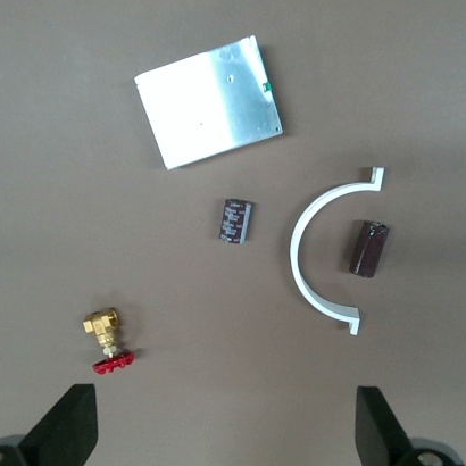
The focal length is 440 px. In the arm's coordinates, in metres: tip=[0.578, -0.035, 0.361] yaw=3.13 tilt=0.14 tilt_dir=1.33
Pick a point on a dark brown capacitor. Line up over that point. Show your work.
Dark brown capacitor: pixel (367, 248)
Going straight down, the gripper lands at: (254, 225)
Gap right in the picture: about 0.128 m
Gap up in the picture: about -0.023 m
Picture right, in the arm's axes = (cos(yaw), sin(yaw)) = (cos(3.13), sin(3.13)) = (-1.000, 0.012)
Picture up, in the arm's axes = (-sin(yaw), cos(yaw)) = (-0.012, -1.000)
Move = gap right * picture right + gap up * picture up = 0.128 * (-1.000, 0.012) + (-0.023) * (-0.012, -1.000) = (-0.128, 0.025) m
Target = tip + move = (0.578, -0.035) + (-0.128, 0.025) = (0.450, -0.010) m
Distance to move = sqrt((-0.128)^2 + 0.025^2) = 0.130 m
Lined up already (within 0.02 m)? 0.130 >= 0.02, so no
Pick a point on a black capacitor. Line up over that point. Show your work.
Black capacitor: pixel (235, 219)
Going straight down, the gripper lands at: (254, 225)
Gap right in the picture: about -0.020 m
Gap up in the picture: about 0.013 m
Picture right, in the arm's axes = (cos(yaw), sin(yaw)) = (cos(3.13), sin(3.13)) = (-1.000, 0.012)
Picture up, in the arm's axes = (-sin(yaw), cos(yaw)) = (-0.012, -1.000)
Move = gap right * picture right + gap up * picture up = -0.020 * (-1.000, 0.012) + 0.013 * (-0.012, -1.000) = (0.020, -0.013) m
Target = tip + move = (0.578, -0.035) + (0.020, -0.013) = (0.598, -0.048) m
Distance to move = sqrt(0.020^2 + (-0.013)^2) = 0.024 m
Lined up already (within 0.02 m)? 0.024 >= 0.02, so no
